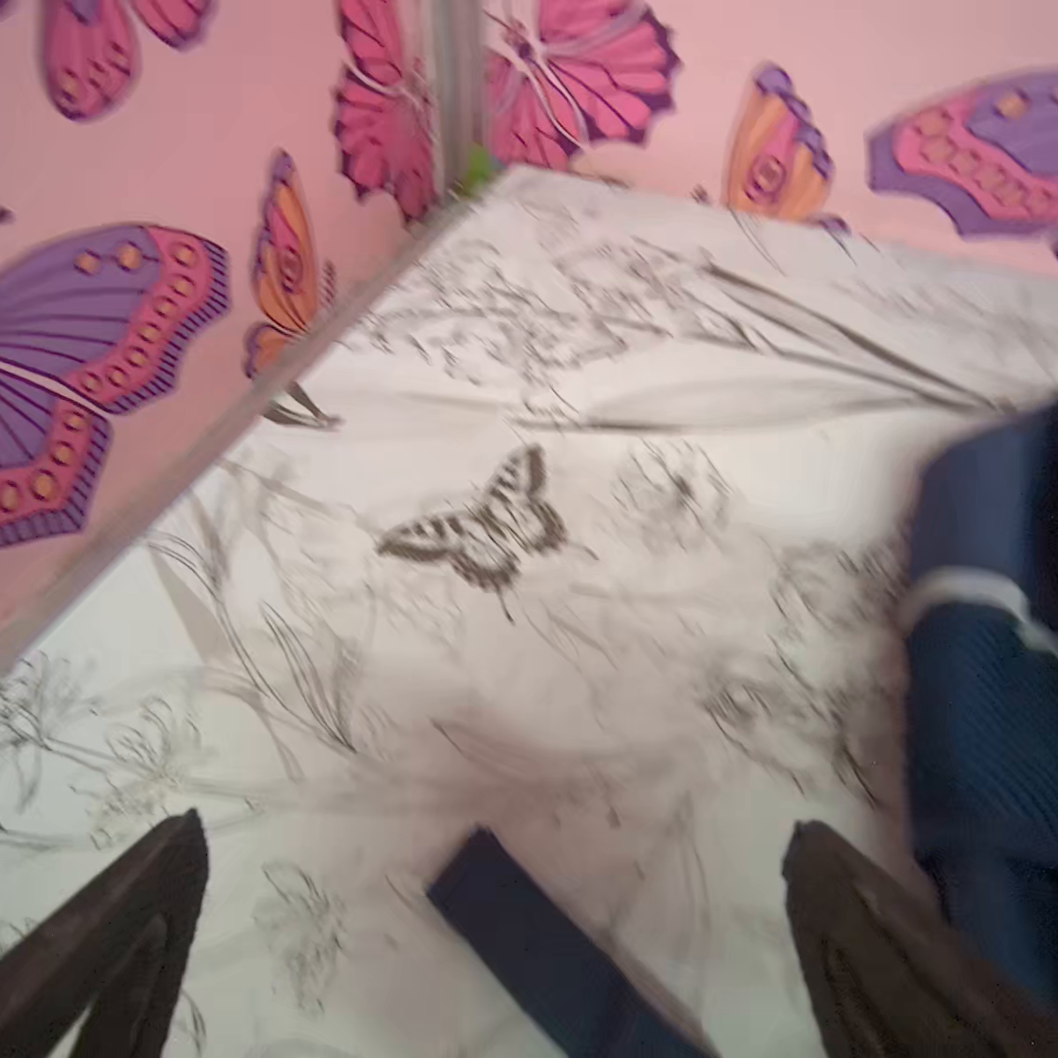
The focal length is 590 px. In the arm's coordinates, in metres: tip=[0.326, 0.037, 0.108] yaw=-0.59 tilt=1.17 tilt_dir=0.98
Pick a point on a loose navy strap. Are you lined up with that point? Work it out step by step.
Loose navy strap: pixel (530, 924)
Where the gripper would land if lowered vertically: (501, 941)
Offset right in the image: about 0.008 m
Offset up in the image: about 0.004 m
Image right, in the arm's axes = (cos(yaw), sin(yaw)) = (cos(-0.59), sin(-0.59)) = (0.831, -0.556)
Image up, in the arm's axes = (-sin(yaw), cos(yaw)) = (0.556, 0.831)
Move = offset right * image right + offset up * image up = 0.008 * (0.831, -0.556) + 0.004 * (0.556, 0.831) = (0.009, -0.001) m
Goal = tip + move = (0.326, 0.037) + (0.009, -0.001) = (0.335, 0.036) m
Distance to move = sqrt(0.009^2 + (-0.001)^2) = 0.009 m
Lined up (within 0.02 m)? 0.009 < 0.02, so yes
